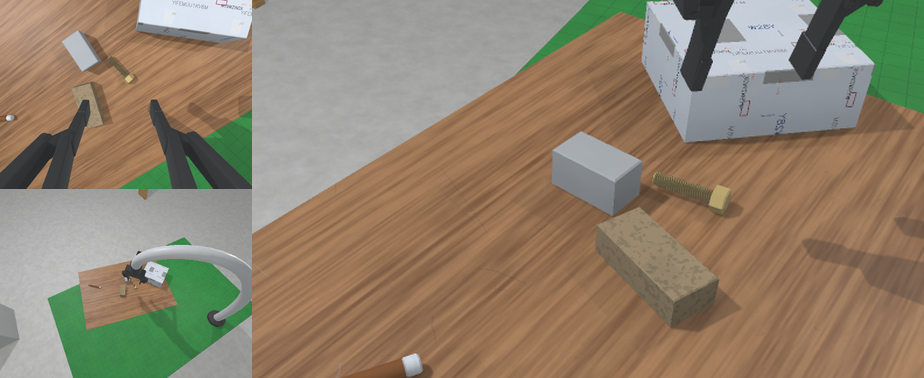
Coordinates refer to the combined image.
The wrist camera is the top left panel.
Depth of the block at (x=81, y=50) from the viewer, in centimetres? about 22.4 centimetres
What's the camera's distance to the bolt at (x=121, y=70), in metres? about 0.248 metres
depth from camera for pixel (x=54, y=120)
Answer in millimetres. about 281 millimetres
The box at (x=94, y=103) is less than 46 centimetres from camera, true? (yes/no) yes
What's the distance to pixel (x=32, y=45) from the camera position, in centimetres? about 25.1 centimetres
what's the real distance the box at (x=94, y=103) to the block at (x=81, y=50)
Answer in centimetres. about 8.3 centimetres
